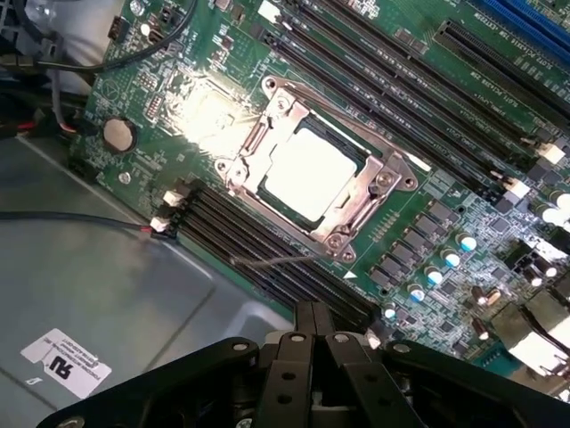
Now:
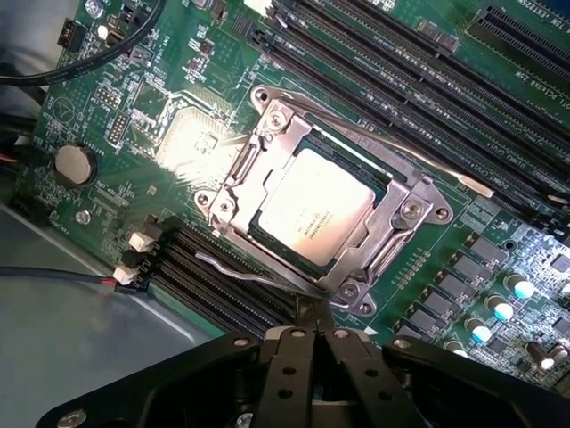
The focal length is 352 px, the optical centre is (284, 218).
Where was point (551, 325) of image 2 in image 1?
[490, 272]
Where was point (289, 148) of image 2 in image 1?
[291, 127]
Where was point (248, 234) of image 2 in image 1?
[257, 194]
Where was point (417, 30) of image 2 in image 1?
[394, 36]
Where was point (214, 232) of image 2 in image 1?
[229, 192]
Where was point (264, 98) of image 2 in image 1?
[272, 86]
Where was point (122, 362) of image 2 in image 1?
[159, 288]
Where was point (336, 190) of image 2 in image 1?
[326, 162]
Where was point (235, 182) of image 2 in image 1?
[247, 153]
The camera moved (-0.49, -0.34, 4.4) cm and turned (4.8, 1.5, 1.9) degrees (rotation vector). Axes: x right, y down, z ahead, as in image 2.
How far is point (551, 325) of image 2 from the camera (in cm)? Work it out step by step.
In image 1: (490, 272)
Lens distortion: small
With the camera's turn undone = (490, 272) rotated by (-4.8, -1.5, -1.9) degrees = (483, 295)
Parallax in x = 483 - 551 = -68 px
Pixels from centre = 483 - 284 = 199 px
Depth = (focal length * move right - pixels from centre * move ahead) / parallax = (352 * (-0.49) - 199 * 4.4) / (-68) = (-172.48 - 875.6) / (-68) = -1048.08 / (-68) = 15.4 cm
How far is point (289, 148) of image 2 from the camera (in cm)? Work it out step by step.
In image 1: (291, 127)
Lens distortion: small
With the camera's turn undone = (291, 127) rotated by (-4.8, -1.5, -1.9) degrees = (279, 158)
Parallax in x = 279 - 289 = -10 px
Pixels from centre = 279 - 284 = -5 px
Depth = (focal length * move right - pixels from centre * move ahead) / parallax = (352 * (-0.49) - (-5) * 4.4) / (-10) = (-172.48 - (-22)) / (-10) = -150.48 / (-10) = 15.0 cm
